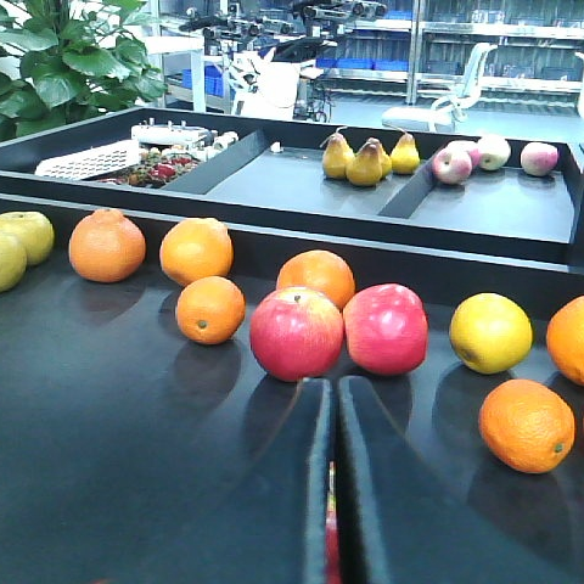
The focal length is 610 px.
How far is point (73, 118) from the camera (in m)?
2.278
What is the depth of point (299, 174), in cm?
135.7
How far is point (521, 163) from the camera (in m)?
1.421
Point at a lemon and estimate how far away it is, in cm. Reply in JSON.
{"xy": [492, 333], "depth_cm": 60.7}
